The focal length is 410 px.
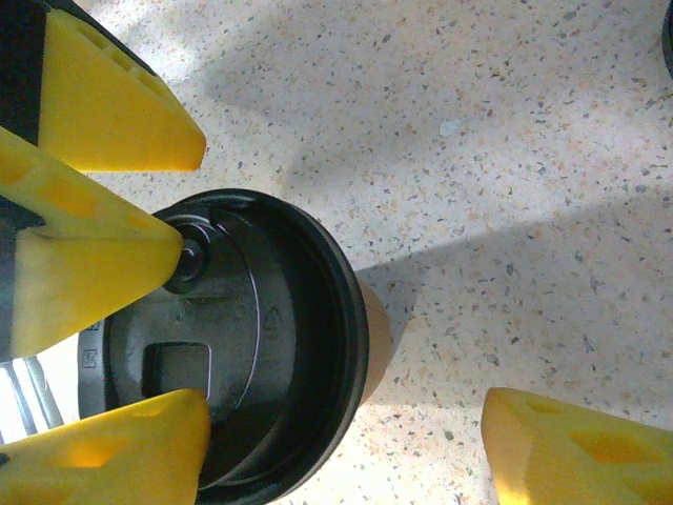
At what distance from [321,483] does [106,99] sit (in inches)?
7.12

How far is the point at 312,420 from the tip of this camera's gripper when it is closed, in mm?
10

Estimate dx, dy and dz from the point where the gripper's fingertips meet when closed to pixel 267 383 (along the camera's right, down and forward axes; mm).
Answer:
(-17, -6, 0)

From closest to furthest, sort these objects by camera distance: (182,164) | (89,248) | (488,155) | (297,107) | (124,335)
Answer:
1. (89,248)
2. (124,335)
3. (182,164)
4. (488,155)
5. (297,107)

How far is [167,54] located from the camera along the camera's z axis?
0.912ft

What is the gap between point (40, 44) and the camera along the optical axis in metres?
0.13

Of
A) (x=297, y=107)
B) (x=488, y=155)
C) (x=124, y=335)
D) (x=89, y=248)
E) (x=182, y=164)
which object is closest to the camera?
(x=89, y=248)

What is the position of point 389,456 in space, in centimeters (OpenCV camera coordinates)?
(2.2, 8.7, 17.8)

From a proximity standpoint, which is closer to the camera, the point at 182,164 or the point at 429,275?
the point at 182,164

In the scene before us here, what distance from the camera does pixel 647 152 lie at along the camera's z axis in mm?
162

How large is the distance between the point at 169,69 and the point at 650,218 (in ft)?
0.93

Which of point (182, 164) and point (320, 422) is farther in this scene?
point (182, 164)

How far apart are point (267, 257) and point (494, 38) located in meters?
0.17

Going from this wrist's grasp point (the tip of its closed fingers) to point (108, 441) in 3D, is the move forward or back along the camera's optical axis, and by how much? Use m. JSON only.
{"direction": "back", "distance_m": 0.022}

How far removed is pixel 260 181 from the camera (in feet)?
0.76

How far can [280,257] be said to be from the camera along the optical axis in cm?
10.0

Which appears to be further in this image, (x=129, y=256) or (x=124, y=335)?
(x=124, y=335)

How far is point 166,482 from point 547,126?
0.19 metres

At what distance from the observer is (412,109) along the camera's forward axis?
0.20 metres

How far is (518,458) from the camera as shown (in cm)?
7.6

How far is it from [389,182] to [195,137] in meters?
0.09

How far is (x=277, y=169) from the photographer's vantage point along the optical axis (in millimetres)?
227

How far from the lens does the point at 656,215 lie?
157 millimetres

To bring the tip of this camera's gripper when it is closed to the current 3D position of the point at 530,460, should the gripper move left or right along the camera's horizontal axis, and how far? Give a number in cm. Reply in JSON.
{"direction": "right", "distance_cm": 3.2}

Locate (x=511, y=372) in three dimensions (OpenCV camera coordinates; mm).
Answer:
(71, 47, 166)

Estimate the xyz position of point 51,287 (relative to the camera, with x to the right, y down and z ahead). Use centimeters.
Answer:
(-5.5, 0.6, 7.8)

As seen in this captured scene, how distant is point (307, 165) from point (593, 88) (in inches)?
5.34
